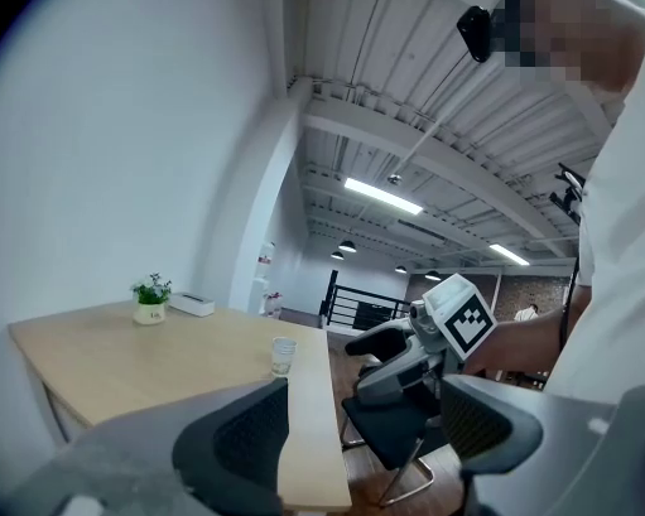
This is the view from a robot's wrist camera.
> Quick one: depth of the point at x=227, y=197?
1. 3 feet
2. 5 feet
2
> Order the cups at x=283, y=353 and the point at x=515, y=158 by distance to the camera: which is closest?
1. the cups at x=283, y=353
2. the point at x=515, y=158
1
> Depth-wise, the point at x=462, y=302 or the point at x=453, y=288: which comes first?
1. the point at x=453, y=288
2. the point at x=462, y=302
2
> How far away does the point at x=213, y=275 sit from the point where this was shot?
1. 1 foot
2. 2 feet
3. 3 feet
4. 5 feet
4
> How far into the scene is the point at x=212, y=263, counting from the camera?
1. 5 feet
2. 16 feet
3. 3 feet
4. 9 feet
1
